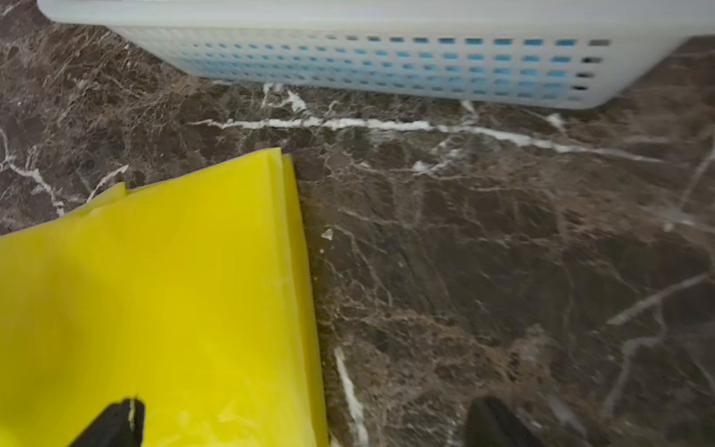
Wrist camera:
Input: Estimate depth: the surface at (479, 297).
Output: Around 220 millimetres.
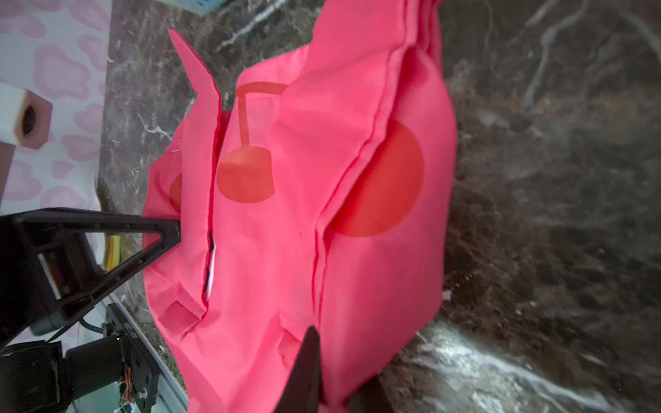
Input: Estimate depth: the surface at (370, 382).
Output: Around 67 millimetres.
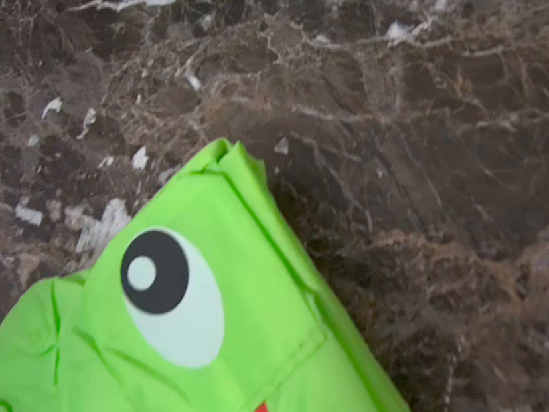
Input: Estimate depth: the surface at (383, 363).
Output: Around 159 millimetres.
